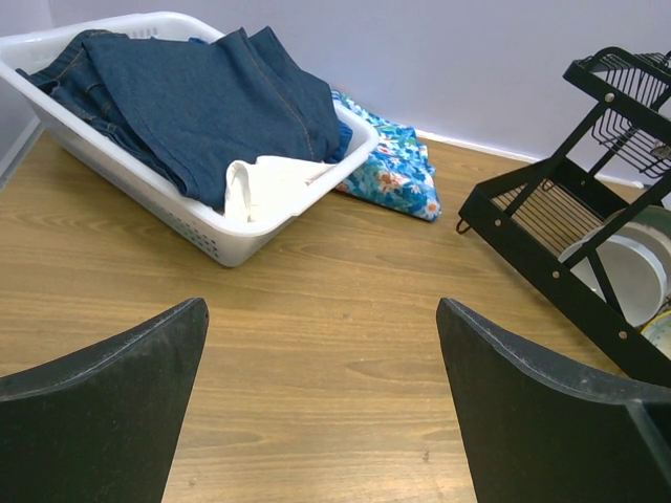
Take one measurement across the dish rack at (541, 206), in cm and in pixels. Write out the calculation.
Physical size ≈ 20.4 cm
Opposite edges: (460, 216), (634, 216)
Apparent size = 634 - 460 = 174 px
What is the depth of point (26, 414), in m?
0.065
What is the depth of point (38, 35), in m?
0.429
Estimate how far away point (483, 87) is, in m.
0.717
